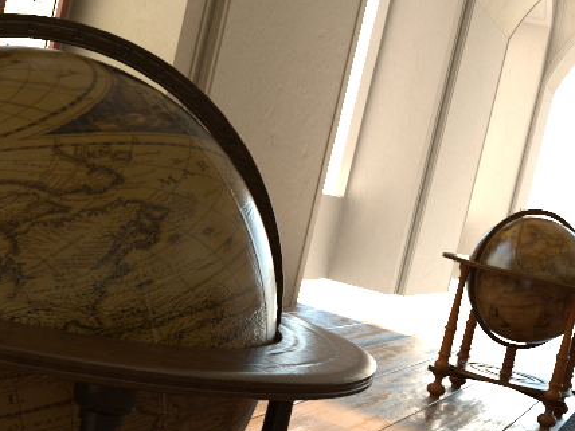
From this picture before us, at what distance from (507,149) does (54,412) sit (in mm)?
22226

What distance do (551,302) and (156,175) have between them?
21.4 ft

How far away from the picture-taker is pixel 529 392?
7.99 metres

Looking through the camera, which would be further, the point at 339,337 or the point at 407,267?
the point at 407,267

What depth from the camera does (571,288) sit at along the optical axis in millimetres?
7833

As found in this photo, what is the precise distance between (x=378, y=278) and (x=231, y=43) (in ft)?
24.4

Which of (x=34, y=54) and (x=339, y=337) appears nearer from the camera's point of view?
(x=34, y=54)

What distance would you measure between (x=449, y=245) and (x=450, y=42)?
3.81 meters

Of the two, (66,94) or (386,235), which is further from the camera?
(386,235)

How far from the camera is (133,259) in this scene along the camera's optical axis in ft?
5.75

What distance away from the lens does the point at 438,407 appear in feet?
25.6

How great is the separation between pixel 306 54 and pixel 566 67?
14946 millimetres

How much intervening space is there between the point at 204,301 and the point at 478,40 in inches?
621

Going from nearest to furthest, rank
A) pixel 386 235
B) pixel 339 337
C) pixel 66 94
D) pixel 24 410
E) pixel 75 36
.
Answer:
pixel 24 410 → pixel 66 94 → pixel 75 36 → pixel 339 337 → pixel 386 235

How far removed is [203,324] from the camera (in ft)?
5.98

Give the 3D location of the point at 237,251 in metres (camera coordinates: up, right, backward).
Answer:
(-0.06, -0.08, -1.92)

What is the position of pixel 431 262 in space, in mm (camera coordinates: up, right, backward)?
(-700, 2146, -17622)

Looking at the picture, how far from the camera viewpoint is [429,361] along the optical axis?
10.0 metres

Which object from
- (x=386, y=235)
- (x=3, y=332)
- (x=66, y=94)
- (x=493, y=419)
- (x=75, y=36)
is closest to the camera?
(x=3, y=332)

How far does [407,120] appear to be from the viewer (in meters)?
16.0

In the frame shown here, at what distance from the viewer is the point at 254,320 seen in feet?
6.39

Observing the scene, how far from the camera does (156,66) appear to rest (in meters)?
2.16

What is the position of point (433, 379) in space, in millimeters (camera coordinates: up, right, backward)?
(-1260, 1120, -9087)
